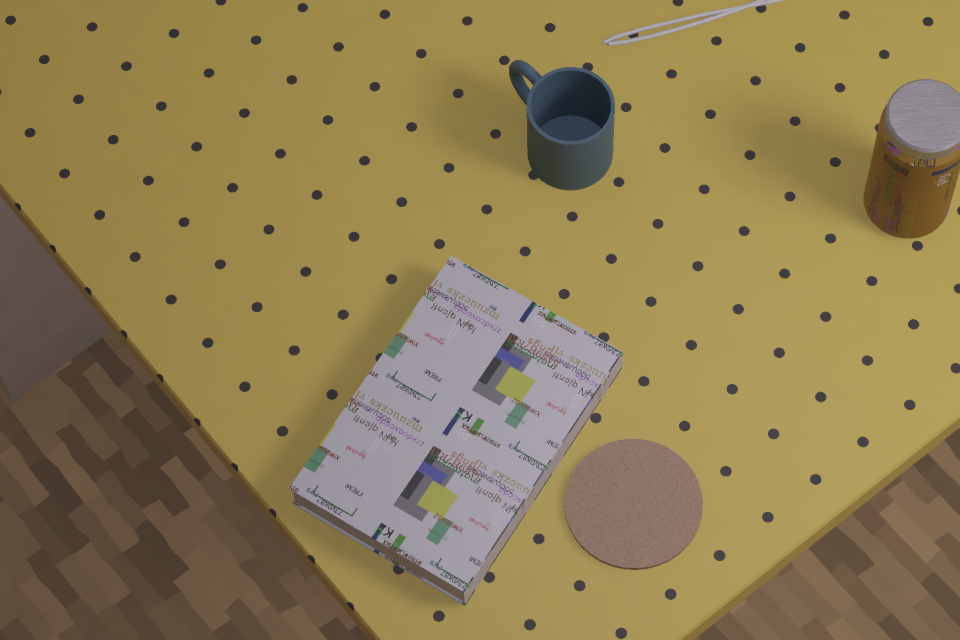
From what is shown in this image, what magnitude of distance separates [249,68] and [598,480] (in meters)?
0.45

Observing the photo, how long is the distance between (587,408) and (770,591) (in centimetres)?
86.7

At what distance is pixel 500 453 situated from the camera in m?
2.09

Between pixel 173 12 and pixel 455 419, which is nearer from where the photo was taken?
pixel 455 419

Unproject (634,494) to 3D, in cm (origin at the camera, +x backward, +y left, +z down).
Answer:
(-209.9, -11.4, 12.9)

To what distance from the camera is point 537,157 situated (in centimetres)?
218.5

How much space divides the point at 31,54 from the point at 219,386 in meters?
0.33

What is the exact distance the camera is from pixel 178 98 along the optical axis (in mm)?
2251

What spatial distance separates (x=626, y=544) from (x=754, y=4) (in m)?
0.47

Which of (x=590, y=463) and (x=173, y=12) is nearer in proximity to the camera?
(x=590, y=463)

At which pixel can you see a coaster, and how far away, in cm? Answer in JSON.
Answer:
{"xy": [633, 504], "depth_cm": 209.6}

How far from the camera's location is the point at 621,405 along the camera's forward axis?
83.99 inches

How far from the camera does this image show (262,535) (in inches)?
116.37

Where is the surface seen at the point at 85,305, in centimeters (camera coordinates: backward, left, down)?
(-297.1, 41.2, -1.5)

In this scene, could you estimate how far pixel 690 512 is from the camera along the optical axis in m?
2.09

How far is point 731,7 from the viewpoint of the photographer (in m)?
2.27

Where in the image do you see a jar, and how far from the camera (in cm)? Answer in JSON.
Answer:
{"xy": [915, 160], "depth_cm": 207.1}

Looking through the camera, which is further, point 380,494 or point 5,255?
point 5,255

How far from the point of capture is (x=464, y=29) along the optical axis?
7.452 ft
